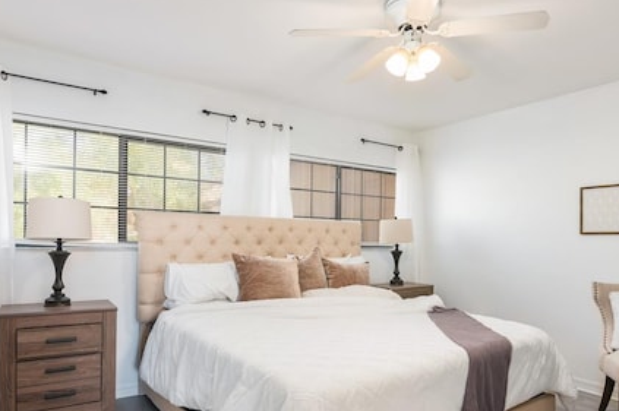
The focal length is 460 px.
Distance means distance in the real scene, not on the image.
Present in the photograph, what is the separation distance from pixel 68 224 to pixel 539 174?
3.82 m

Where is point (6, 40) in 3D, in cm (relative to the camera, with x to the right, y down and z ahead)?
(-202, -110, 330)

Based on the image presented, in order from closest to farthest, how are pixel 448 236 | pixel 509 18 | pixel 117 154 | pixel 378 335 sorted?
pixel 509 18, pixel 378 335, pixel 117 154, pixel 448 236

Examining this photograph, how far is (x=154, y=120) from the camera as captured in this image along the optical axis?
3.84 metres

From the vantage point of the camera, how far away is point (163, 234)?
3634 mm

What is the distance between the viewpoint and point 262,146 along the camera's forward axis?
427 centimetres

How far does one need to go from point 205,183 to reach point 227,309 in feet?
4.62

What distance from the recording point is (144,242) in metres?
3.56

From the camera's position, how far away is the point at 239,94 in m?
4.23

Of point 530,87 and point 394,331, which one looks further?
point 530,87

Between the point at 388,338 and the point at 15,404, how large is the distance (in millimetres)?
2196

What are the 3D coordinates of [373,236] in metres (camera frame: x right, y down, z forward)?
(0.75, 0.36, 5.19)

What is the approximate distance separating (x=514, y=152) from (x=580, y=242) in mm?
1057

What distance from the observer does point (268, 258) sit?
144 inches

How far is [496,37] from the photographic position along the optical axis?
286cm

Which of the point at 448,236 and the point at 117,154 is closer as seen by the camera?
the point at 117,154

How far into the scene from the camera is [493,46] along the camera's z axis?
2979 millimetres

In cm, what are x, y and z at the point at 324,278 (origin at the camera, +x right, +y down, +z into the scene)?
(13, 63, 387)

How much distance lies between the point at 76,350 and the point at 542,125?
13.5ft

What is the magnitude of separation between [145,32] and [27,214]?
4.53 ft

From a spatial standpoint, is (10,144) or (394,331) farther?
(10,144)

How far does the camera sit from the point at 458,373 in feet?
6.99

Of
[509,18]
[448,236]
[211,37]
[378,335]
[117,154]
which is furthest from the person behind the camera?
[448,236]
